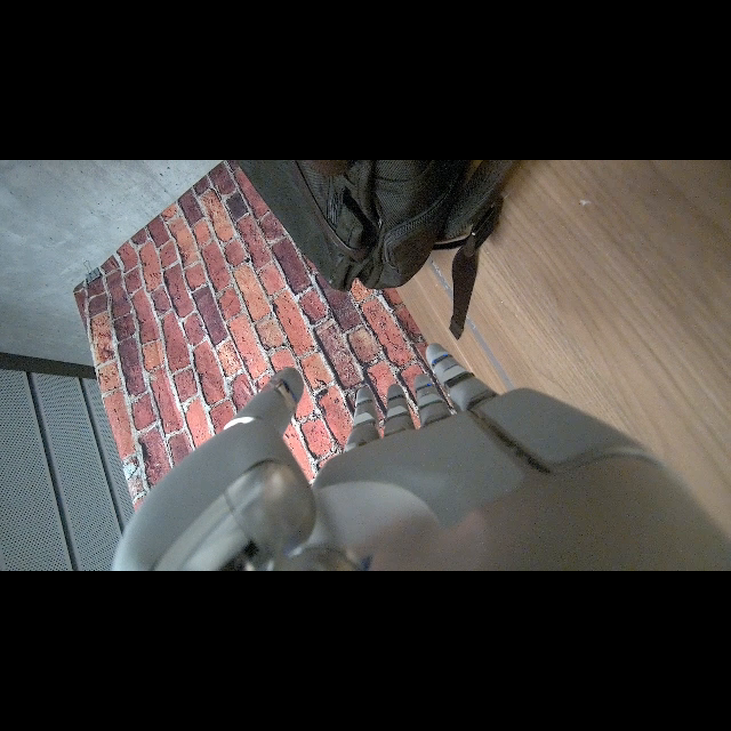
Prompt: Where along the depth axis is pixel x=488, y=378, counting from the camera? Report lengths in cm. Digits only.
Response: 41.5

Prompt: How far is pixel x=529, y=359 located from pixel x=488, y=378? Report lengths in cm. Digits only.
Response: 13.1

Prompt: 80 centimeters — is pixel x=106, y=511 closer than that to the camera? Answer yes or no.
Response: No.

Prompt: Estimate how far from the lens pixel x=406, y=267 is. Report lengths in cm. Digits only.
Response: 28.6

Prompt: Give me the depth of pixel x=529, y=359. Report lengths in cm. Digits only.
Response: 28.8

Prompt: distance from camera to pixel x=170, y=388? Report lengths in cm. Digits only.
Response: 71.2

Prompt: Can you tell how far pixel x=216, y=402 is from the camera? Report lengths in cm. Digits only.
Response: 68.5

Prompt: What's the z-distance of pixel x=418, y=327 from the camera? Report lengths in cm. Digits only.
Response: 63.8

